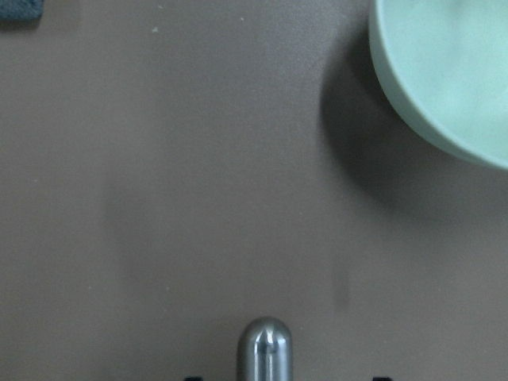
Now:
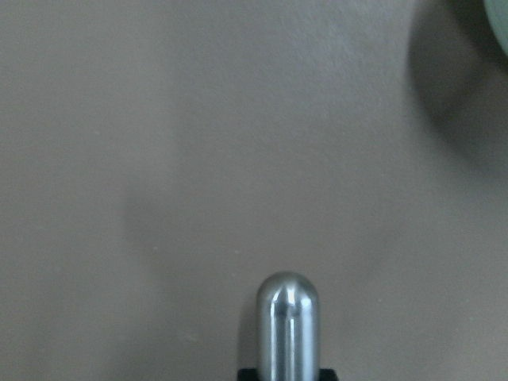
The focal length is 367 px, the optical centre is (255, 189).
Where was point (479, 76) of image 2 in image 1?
[383, 125]
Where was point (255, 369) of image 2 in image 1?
out of view
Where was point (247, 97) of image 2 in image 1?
[176, 144]
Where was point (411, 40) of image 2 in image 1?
[322, 93]
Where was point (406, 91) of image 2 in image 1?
[319, 139]
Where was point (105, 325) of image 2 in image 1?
[40, 364]
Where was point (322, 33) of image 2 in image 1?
[244, 88]
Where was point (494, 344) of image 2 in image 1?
[408, 369]
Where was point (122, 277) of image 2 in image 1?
[57, 316]
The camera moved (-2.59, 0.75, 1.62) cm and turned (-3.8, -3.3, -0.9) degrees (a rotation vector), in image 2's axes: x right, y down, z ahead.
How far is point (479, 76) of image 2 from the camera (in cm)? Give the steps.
Match in image 1: (383, 125)
Lens distortion: small
With the camera's turn undone = (383, 125) rotated by (3.8, 3.3, 0.9) degrees = (410, 100)
Shift in x = 410 − 479 = -69 px
Pixels from centre = 410 − 255 = 155 px
Depth = (focal length × move right − pixels from centre × move ahead) ÷ shift = (367 × (-2.59) − 155 × 1.62) ÷ (-69) = (-950.53 − 251.1) ÷ (-69) = -1201.63 ÷ (-69) = 17.4 cm
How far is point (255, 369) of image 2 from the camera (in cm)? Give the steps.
Match in image 1: out of view, so can't triangulate
Estimated depth ≈ 15.0 cm
